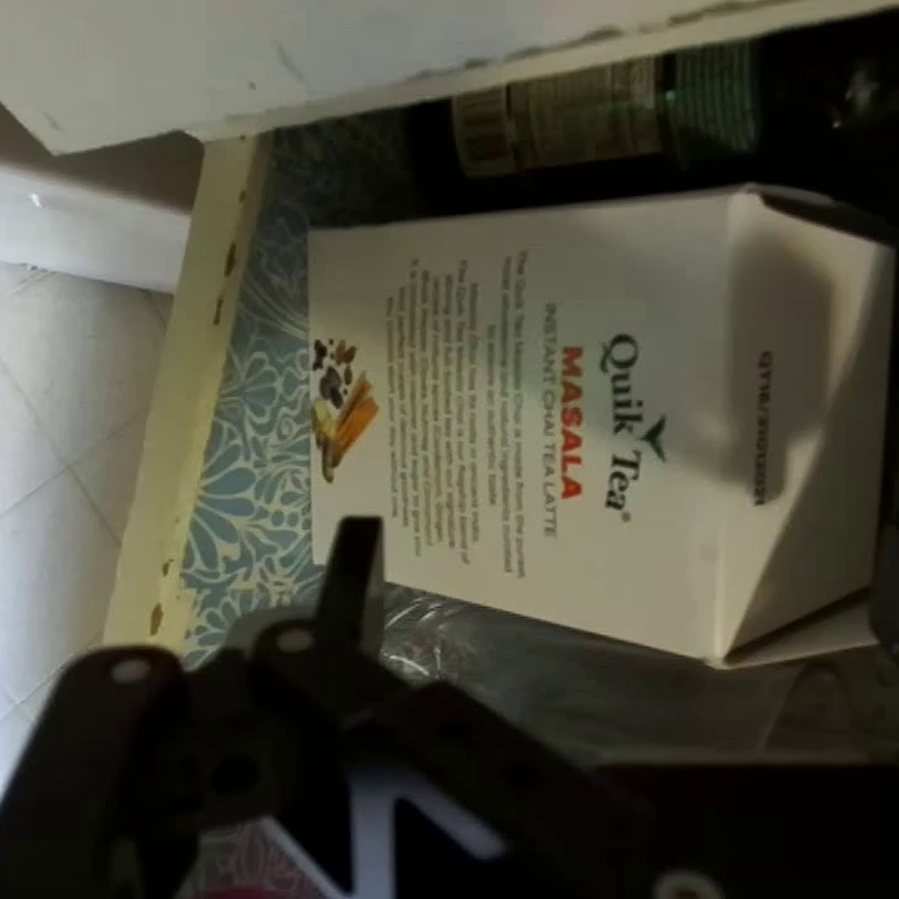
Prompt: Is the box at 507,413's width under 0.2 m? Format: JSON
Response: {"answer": true}

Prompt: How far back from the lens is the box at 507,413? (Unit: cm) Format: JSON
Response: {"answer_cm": 21.1}

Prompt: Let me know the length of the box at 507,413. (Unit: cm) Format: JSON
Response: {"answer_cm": 14.9}

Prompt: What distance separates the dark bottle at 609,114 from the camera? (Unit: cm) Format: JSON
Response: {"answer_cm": 23.1}

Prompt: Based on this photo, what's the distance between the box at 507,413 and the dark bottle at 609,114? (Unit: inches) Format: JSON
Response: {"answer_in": 3.3}

